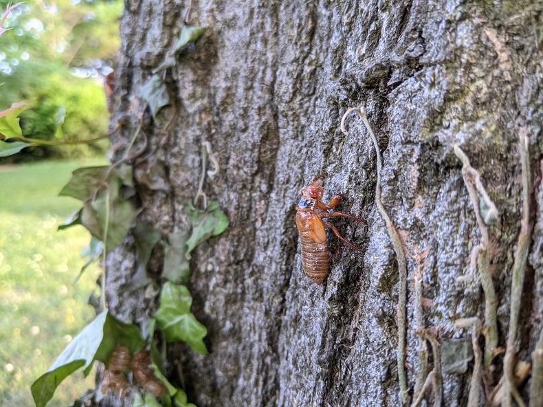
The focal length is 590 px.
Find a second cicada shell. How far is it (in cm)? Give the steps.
Pixel: (117, 370)
Edge pixels: (104, 393), (124, 346)
Apparent size = √((124 − 104)² + (393 − 346)²) = 51 px
Actual size ≈ 1.8 cm
Depth = focal length × actual size ÷ apparent size = 590 × 1.8 ÷ 51 = 20.8 cm
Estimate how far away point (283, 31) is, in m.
0.191
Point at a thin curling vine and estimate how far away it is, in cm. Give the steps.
Pixel: (399, 256)
Edge pixels: (361, 107), (407, 400)
Apparent size = √((407 − 361)² + (400 − 107)²) = 297 px
Actual size ≈ 7.9 cm
Depth = focal length × actual size ÷ apparent size = 590 × 7.9 ÷ 297 = 15.7 cm
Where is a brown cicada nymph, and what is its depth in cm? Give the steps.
Pixel: (317, 229)
Edge pixels: (318, 176), (319, 284)
Apparent size = √((319 − 318)² + (284 − 176)²) = 108 px
Actual size ≈ 3.3 cm
Depth = focal length × actual size ÷ apparent size = 590 × 3.3 ÷ 108 = 18.0 cm
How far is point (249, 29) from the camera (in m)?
0.197
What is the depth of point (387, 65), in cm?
16.1
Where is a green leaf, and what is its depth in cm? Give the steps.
Pixel: (115, 215)
Edge pixels: (107, 251), (113, 178)
Apparent size = √((113 − 107)² + (251 − 178)²) = 73 px
Actual size ≈ 2.7 cm
Depth = focal length × actual size ÷ apparent size = 590 × 2.7 ÷ 73 = 21.8 cm
